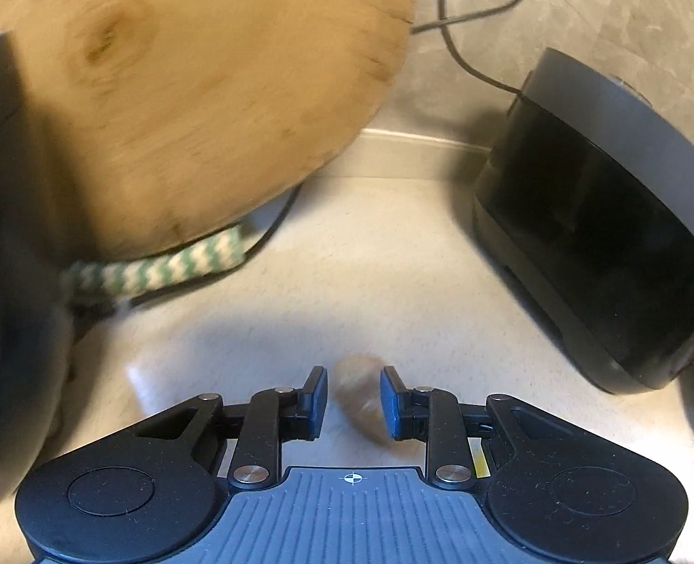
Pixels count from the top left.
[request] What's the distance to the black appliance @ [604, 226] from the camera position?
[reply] Its depth is about 21.6 cm.
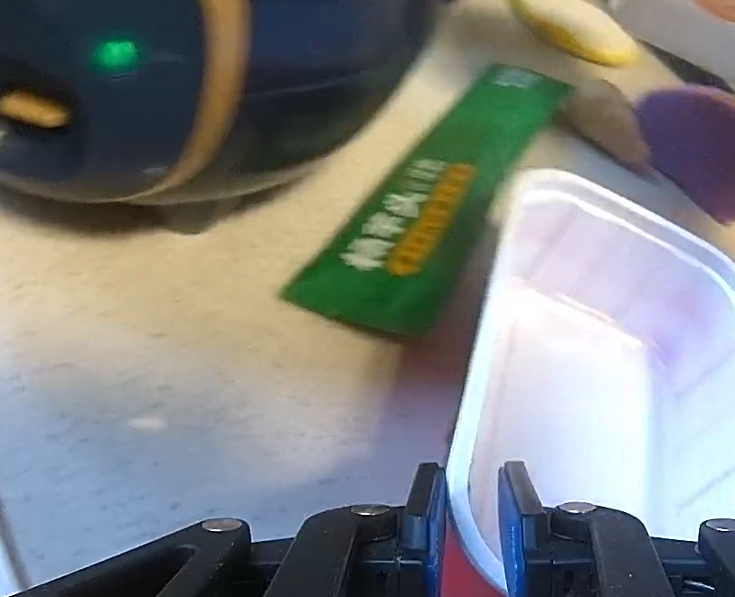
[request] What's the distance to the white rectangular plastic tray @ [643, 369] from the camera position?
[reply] Its depth is about 24.3 cm.
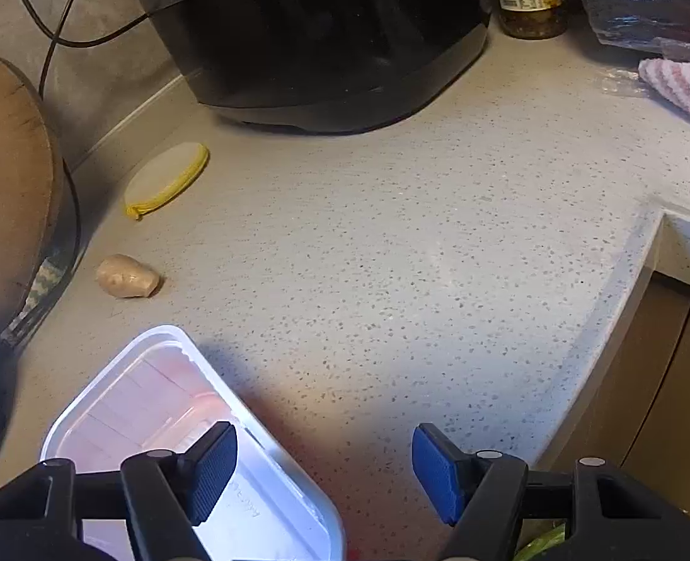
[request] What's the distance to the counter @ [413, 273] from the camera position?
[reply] Its depth is about 27.3 cm.
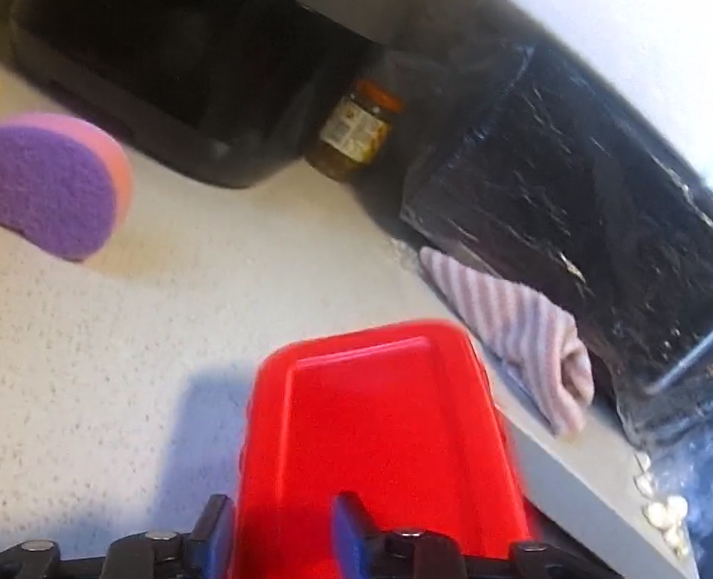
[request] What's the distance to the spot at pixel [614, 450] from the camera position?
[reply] Its depth is about 58.6 cm.
